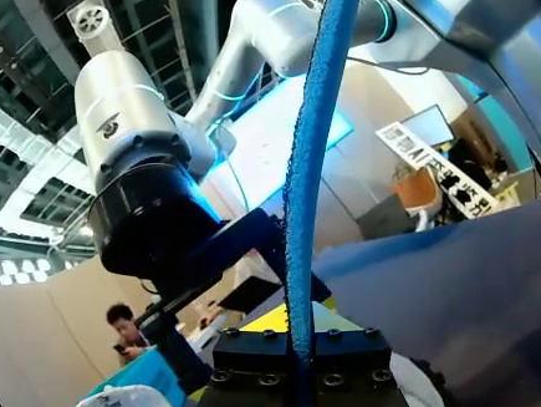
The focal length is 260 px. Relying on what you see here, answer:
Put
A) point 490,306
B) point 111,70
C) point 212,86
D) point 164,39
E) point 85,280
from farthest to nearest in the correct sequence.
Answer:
point 164,39
point 85,280
point 212,86
point 111,70
point 490,306

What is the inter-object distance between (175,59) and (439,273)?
238.35 inches

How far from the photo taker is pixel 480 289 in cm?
19.9

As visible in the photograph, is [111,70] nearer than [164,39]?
Yes

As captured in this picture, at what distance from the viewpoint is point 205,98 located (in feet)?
1.82

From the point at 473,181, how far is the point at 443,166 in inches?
11.97

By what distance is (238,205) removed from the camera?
2.31 meters

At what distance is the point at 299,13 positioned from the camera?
0.35 metres

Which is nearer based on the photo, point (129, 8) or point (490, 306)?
point (490, 306)

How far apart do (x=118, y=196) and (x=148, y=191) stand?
16mm

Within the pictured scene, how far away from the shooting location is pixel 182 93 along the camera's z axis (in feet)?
18.28

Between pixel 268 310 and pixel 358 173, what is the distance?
1.67 m

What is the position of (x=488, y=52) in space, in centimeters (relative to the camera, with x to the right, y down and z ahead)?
(45.1, -32.9, 34.5)

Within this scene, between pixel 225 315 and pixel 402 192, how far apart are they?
1538 mm

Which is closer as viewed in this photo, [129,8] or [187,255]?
[187,255]

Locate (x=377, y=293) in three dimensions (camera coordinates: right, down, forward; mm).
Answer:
(173, 149, 389)

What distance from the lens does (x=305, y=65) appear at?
394mm

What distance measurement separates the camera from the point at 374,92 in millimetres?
2533

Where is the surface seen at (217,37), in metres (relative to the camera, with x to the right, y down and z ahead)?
(-1.125, -3.163, 4.292)

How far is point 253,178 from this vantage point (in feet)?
6.72

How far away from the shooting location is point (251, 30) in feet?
1.25

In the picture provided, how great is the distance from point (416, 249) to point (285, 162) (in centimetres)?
162.5

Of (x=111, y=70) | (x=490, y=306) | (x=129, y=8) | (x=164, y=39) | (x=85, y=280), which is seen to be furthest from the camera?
(x=164, y=39)
